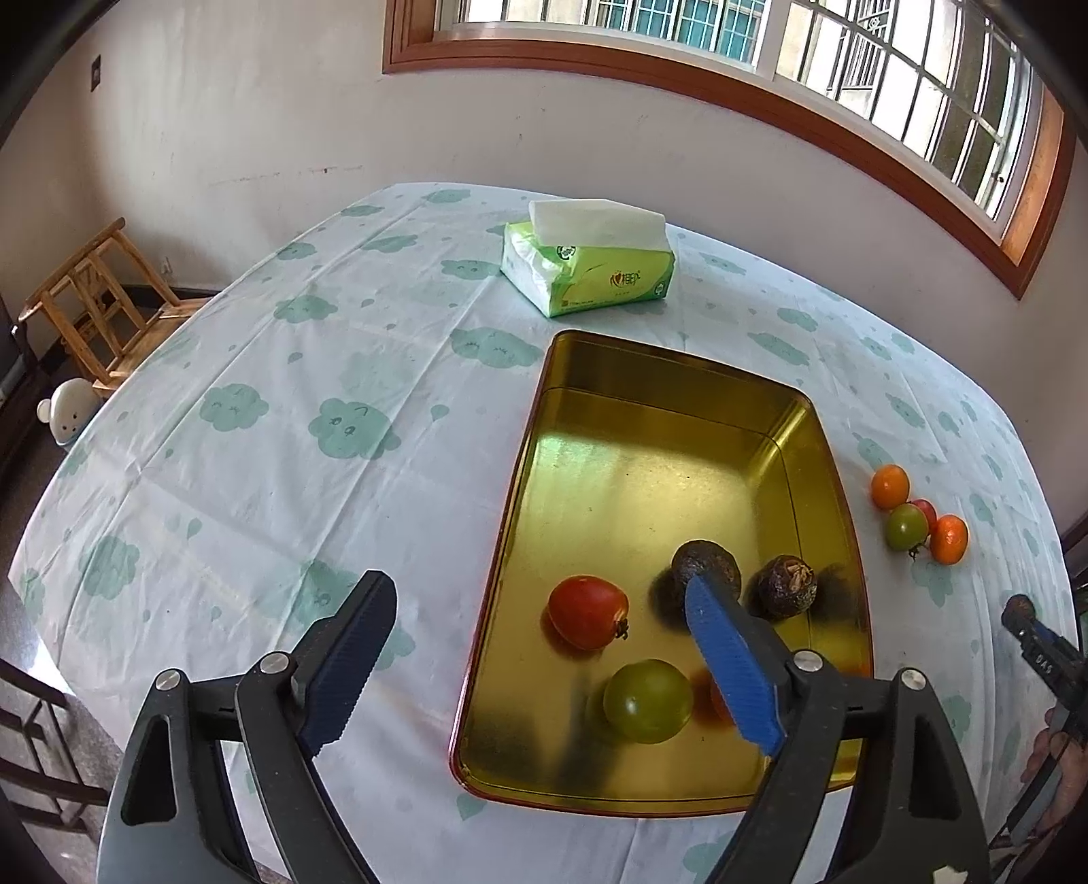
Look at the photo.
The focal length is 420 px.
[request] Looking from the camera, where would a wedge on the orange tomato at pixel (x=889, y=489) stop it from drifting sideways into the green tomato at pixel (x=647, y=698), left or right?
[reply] left
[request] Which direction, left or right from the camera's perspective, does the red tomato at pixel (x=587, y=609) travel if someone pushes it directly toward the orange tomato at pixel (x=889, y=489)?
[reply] right
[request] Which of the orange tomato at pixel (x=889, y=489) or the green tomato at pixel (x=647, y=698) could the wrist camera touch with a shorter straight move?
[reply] the green tomato
